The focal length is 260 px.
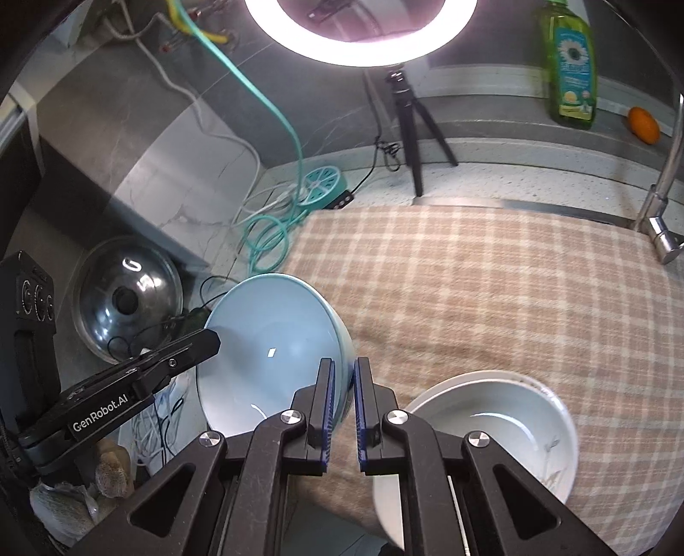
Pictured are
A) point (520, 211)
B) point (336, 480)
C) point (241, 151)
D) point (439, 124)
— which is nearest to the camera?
point (336, 480)

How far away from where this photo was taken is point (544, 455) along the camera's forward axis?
0.505ft

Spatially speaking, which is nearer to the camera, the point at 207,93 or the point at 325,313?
the point at 325,313

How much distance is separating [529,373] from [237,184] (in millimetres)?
650

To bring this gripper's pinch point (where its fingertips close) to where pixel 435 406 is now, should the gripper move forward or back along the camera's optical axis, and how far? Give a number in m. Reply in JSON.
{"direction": "forward", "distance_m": 0.075}

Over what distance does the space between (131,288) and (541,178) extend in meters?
0.866

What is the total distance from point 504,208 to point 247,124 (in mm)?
539

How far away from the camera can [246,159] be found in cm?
55.0

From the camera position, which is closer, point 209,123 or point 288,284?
point 288,284

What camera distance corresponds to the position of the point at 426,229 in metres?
0.340

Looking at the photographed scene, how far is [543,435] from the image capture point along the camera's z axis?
0.163 meters

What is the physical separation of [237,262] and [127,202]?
0.285 m

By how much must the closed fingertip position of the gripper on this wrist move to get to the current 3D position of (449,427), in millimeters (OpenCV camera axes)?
(99, 87, 86)

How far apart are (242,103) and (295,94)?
0.132m

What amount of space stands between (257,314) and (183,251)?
1.466 feet

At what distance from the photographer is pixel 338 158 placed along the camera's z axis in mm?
502

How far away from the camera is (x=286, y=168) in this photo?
0.578 meters

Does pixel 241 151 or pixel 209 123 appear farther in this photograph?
pixel 241 151

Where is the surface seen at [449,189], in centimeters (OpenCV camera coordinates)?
(17.6, -18.0, 39.0)

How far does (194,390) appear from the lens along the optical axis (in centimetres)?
45.6

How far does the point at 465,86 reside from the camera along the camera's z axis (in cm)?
34.3

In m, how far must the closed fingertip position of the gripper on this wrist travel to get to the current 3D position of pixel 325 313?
0.032

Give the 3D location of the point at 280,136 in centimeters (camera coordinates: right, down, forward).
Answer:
(-13.9, -35.5, 49.5)

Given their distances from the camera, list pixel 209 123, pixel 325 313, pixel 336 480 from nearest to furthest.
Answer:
1. pixel 325 313
2. pixel 336 480
3. pixel 209 123

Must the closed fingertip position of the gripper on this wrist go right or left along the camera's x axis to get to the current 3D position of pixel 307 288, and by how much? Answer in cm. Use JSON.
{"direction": "left", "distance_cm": 2.0}

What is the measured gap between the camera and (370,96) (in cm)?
35.2

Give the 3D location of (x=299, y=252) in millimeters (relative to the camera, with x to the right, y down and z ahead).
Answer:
(-73, -74, 423)
